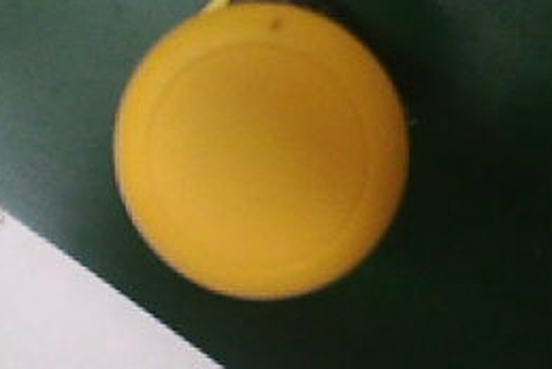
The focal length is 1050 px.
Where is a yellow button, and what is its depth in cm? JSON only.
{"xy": [261, 120], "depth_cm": 11.5}
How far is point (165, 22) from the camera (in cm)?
21.0
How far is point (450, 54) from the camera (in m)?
0.205
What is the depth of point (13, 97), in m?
0.214
